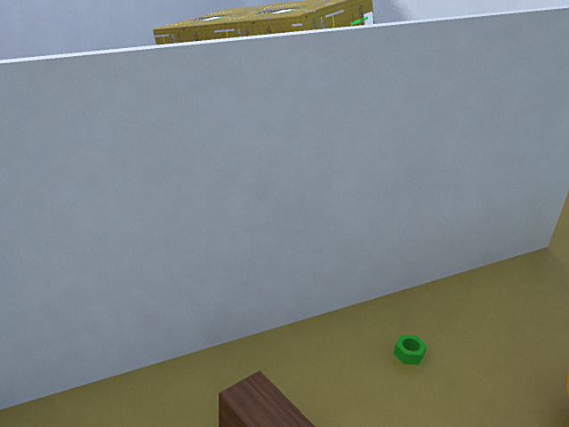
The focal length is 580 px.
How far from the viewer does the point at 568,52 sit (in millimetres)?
434

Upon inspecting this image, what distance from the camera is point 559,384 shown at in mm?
414

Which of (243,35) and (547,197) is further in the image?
(547,197)

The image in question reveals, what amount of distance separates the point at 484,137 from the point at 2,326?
35.1 cm

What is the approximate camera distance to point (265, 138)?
35.0 centimetres

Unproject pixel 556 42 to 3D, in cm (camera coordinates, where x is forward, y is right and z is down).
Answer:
(42.3, 19.1, -12.1)

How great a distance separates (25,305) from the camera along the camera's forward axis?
13.03 inches

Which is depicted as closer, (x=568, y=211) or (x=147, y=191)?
(x=147, y=191)

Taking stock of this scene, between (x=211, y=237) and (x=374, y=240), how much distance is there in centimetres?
13.6

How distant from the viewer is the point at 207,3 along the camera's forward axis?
2.279ft

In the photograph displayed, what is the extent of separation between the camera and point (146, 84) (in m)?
0.298

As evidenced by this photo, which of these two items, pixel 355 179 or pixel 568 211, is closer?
pixel 355 179

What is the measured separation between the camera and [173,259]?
0.364 metres

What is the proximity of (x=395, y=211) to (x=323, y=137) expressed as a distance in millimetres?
99

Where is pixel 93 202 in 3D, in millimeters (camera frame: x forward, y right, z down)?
(318, -106, -6)

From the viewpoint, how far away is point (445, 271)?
50.4cm

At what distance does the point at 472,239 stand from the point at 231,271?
0.221 meters
